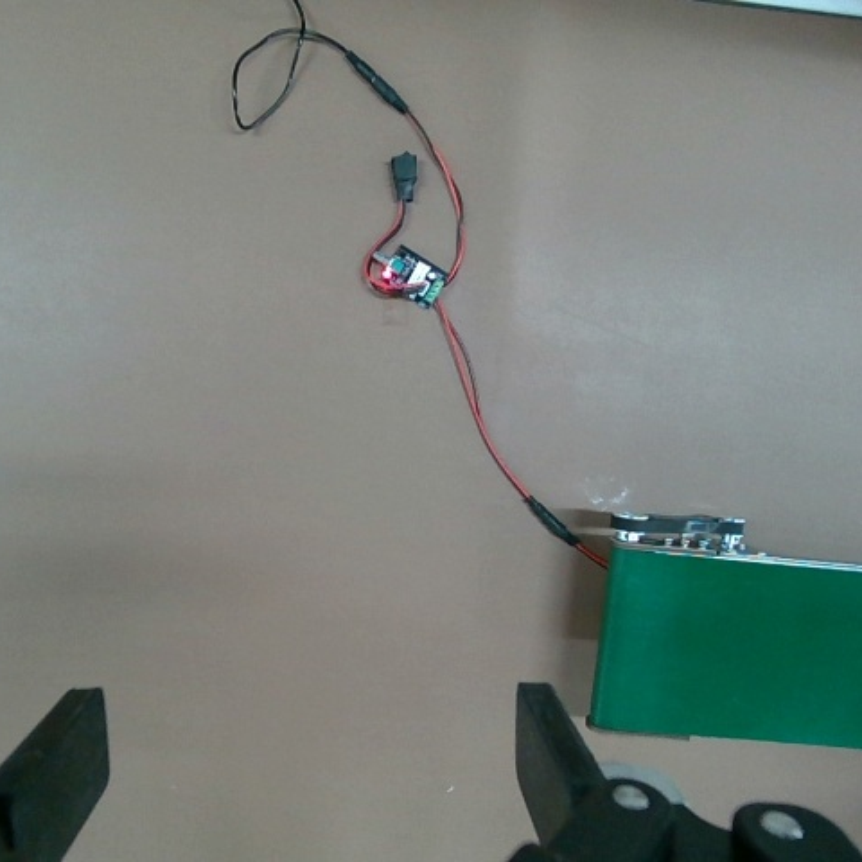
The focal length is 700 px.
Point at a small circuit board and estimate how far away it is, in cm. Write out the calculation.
Position in the image: (408, 270)
Edge pixels: (390, 260), (439, 293)
Span in pixels = √((439 − 390)² + (293 − 260)²) = 59 px
Physical span ≈ 5.0 cm
Distance from the camera = focal length × physical span / span in pixels = 700 × 5.0 / 59 = 59.3 cm
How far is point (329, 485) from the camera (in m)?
0.610
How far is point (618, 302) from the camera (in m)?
0.600
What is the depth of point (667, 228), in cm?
59.5
